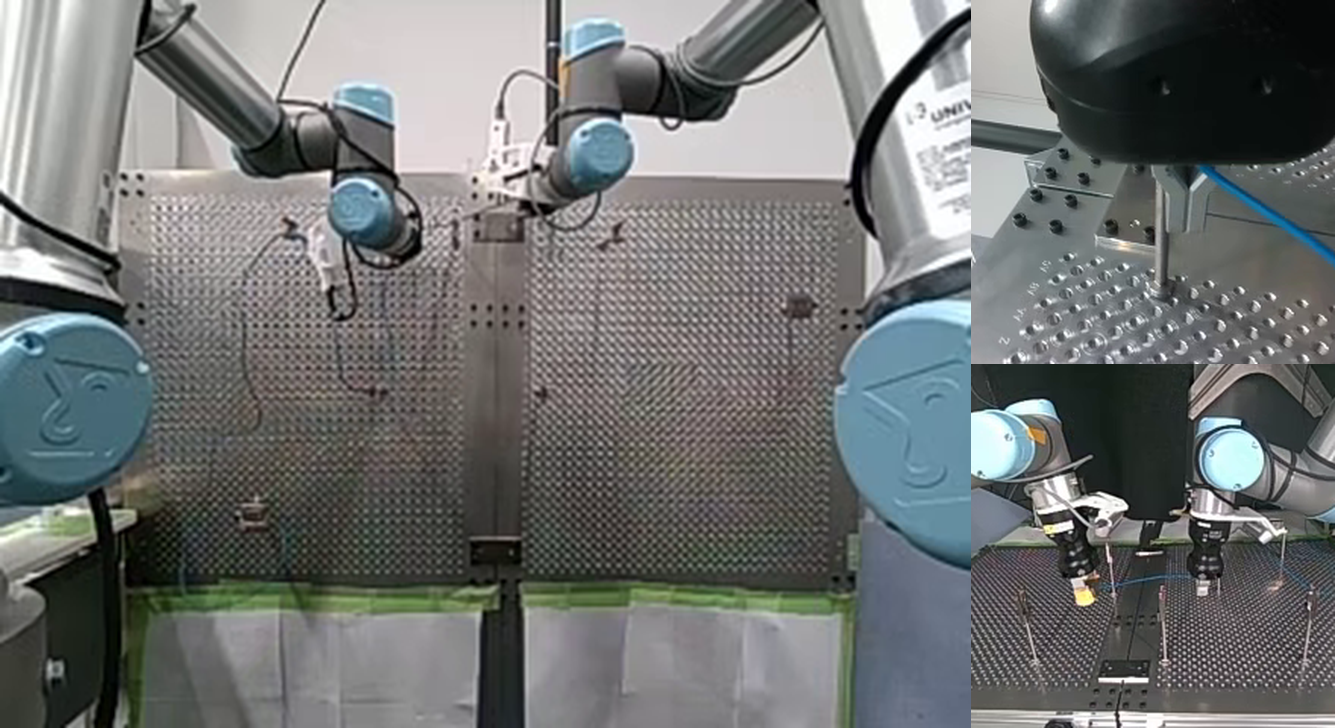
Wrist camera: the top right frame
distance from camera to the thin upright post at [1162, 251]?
28.0 centimeters
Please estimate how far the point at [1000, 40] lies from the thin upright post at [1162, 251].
161.9 centimeters
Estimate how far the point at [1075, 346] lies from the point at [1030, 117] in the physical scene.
158.4 centimeters
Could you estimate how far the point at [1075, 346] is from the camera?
27.1 centimeters
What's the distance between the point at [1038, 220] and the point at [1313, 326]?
21.0 centimeters
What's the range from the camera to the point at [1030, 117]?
176.0 centimeters
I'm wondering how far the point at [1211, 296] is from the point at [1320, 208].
12.9 centimeters
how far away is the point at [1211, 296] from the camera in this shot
30.0 centimeters
